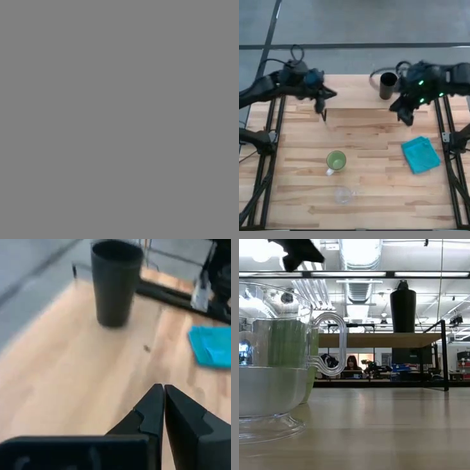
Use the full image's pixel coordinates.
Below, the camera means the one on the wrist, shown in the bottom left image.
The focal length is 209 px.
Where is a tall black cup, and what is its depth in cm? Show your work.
Location: (116, 280)
Edges: (93, 283), (138, 283)
Size in the image = 138 - 93 = 45 px
Real size ≈ 6.7 cm
Depth = focal length * real size / size in the image = 209 * 6.7 / 45 = 31.1 cm
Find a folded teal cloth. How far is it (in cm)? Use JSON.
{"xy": [220, 347], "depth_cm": 58.7}
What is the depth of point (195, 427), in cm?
6.2
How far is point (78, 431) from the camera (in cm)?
25.4
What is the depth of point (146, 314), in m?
0.41
